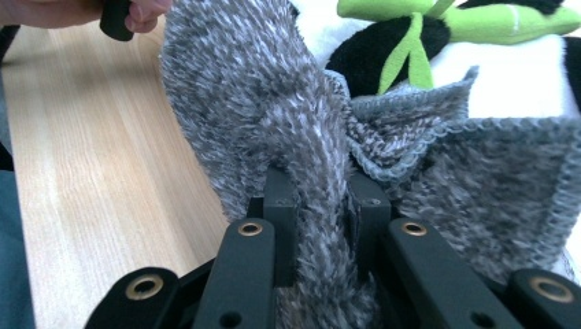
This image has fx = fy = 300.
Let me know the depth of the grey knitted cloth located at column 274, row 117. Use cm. 10
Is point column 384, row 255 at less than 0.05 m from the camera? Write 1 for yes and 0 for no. 0
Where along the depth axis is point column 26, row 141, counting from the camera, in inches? 9
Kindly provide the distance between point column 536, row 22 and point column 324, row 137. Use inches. 5
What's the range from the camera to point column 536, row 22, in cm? 14
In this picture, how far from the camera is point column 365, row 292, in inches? 3
